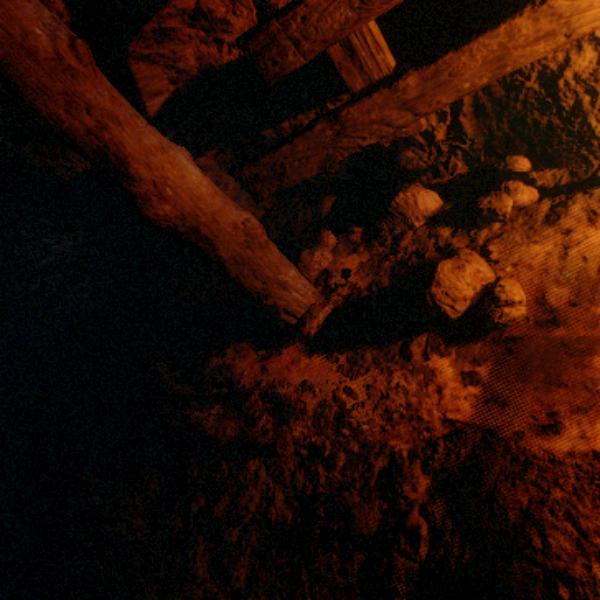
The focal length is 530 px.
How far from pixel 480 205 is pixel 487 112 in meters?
0.50

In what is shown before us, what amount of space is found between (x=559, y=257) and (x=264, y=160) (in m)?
1.54

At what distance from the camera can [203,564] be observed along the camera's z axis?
2821 millimetres

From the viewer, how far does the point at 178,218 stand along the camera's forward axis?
8.60 ft

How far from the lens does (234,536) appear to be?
2851 millimetres

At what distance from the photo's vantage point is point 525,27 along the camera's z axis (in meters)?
2.19

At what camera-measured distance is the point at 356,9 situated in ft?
6.97

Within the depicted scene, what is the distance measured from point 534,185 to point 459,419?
4.45 ft

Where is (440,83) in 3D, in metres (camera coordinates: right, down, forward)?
(0.63, -0.97, 2.37)

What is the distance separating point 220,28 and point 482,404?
7.86 ft

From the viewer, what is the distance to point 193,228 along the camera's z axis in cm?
270

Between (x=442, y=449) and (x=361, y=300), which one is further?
(x=361, y=300)

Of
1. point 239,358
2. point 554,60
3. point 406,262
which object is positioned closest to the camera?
point 554,60

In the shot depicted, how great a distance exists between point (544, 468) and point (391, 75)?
5.89 feet

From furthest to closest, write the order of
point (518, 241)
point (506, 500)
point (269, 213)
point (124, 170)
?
point (269, 213), point (518, 241), point (124, 170), point (506, 500)

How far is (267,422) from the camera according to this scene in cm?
318

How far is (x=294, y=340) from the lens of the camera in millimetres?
3430

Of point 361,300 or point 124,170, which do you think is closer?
point 124,170

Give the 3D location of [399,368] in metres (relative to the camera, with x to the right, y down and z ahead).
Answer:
(0.53, 0.37, 2.89)

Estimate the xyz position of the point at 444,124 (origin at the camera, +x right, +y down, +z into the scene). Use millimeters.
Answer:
(837, -1029, 3106)

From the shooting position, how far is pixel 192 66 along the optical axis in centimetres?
310

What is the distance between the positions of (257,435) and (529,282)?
5.68 ft

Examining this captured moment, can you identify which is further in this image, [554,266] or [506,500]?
[554,266]
